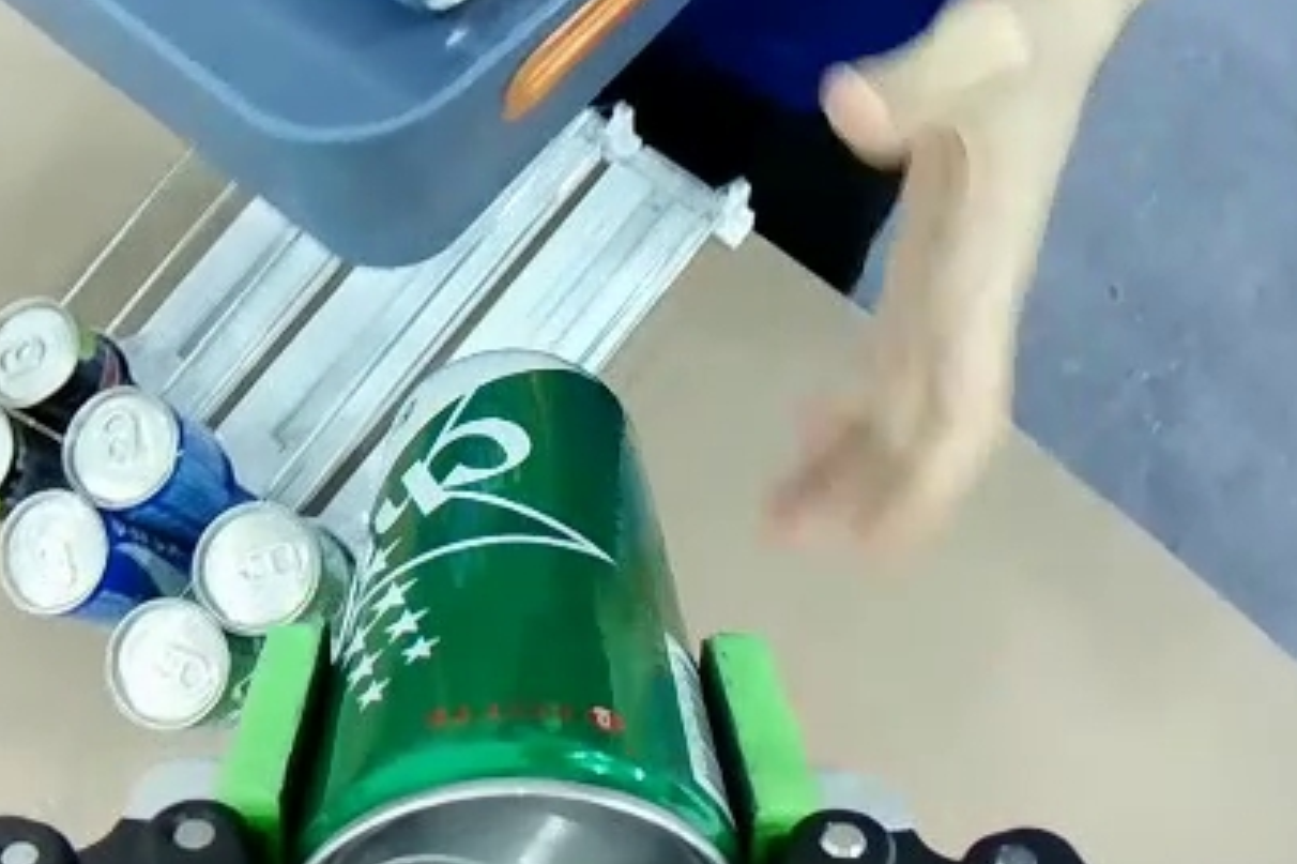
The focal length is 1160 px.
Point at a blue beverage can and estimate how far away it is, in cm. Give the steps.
Position in the image: (146, 464)
Endpoints: (119, 516), (187, 422)
Apparent span = sqrt((187 - 119)^2 + (516 - 422)^2) = 116 px
Physical span: about 4.8 cm
Depth = focal length * physical span / apparent span = 1160 * 4.8 / 116 = 48.0 cm
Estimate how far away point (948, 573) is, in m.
0.555
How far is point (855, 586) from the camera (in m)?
0.558
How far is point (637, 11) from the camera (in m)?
0.361
